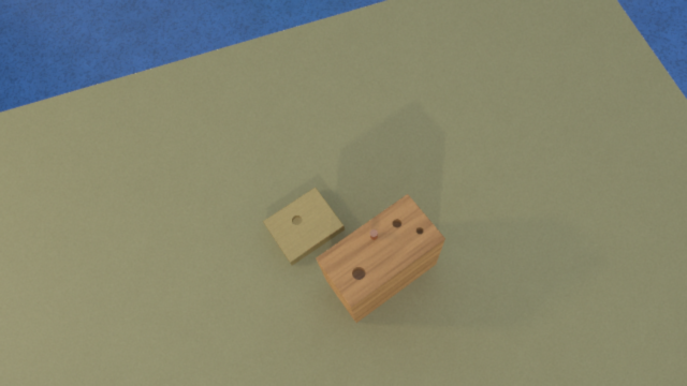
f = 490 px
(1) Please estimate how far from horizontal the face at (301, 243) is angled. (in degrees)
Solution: ~0 degrees
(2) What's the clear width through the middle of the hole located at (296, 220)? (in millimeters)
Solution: ~10 mm
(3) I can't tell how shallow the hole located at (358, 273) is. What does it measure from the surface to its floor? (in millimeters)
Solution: ~9 mm
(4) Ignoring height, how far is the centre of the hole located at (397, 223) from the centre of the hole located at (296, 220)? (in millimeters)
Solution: ~96 mm
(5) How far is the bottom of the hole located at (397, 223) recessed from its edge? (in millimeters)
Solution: ~8 mm
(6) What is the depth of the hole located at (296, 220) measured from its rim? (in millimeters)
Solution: ~5 mm
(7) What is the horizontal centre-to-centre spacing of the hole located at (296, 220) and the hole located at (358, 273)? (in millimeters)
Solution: ~91 mm
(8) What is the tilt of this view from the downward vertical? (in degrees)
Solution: ~23 degrees
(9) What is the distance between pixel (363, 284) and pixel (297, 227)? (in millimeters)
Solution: ~115 mm
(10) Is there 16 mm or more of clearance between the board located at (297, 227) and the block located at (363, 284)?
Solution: yep
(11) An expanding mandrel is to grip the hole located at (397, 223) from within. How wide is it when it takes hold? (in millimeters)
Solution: ~7 mm
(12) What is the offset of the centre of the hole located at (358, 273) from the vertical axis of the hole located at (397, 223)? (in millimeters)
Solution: ~50 mm
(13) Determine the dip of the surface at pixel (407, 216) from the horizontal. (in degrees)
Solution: ~1 degree
